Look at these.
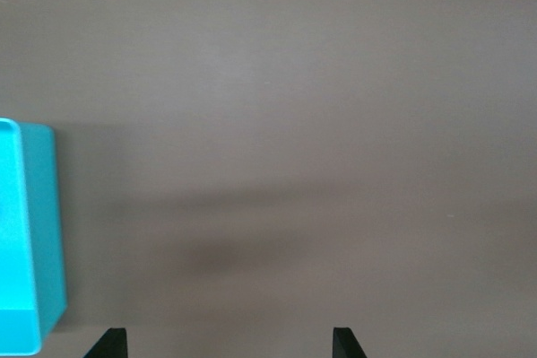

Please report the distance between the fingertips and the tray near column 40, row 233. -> Roughly 16.4 inches
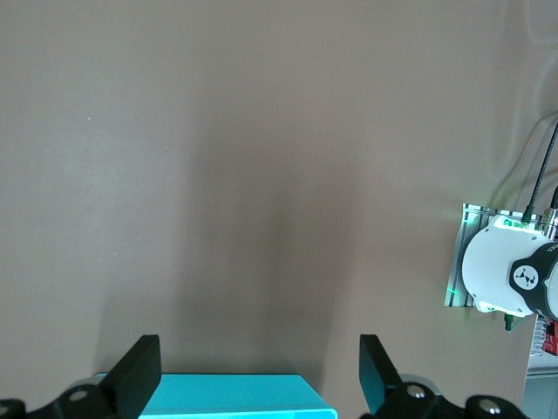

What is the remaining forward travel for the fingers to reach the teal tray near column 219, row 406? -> Roughly 9.2 inches
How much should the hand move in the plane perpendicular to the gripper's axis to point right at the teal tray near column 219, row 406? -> Left: 2.6 inches and down: 7.8 inches
